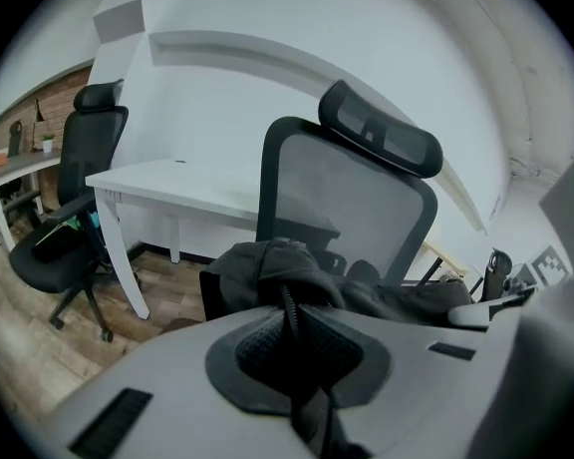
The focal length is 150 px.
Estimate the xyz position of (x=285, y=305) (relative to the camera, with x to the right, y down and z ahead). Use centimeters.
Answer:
(-0.1, 5.2, 9.5)

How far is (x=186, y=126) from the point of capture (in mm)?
641

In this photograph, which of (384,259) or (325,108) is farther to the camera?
(384,259)

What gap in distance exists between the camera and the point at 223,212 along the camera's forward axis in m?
0.34

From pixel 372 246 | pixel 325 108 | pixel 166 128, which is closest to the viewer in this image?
pixel 325 108

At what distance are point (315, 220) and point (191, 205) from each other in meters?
0.30

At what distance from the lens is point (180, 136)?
65.7cm

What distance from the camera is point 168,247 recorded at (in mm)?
960

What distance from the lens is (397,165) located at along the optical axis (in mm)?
315

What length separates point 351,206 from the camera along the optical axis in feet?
1.17

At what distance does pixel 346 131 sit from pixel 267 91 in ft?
2.13

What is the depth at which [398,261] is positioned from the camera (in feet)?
1.31

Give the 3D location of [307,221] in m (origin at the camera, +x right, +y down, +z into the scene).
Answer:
(0.049, -0.021, 0.361)

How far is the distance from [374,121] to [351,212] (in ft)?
0.82

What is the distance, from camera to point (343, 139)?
30.0 centimetres

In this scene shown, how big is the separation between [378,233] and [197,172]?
2.361 feet

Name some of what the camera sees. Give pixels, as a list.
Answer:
- bag [269,272]

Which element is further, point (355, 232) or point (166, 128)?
point (166, 128)
